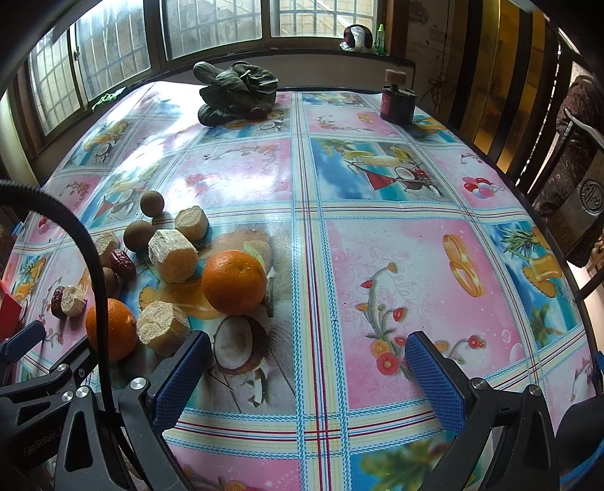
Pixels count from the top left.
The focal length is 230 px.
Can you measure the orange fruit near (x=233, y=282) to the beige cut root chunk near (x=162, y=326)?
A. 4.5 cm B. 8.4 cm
A
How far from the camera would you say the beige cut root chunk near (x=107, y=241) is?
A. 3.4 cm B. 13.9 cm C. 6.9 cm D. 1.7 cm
B
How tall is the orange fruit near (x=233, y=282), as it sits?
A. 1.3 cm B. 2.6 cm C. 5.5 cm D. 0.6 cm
B
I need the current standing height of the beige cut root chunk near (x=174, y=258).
2.5 cm.
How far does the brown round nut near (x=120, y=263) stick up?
1.6 cm.
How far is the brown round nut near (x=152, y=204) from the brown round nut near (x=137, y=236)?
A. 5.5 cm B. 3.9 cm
B
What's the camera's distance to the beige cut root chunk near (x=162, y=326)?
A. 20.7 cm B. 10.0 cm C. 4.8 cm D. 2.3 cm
B
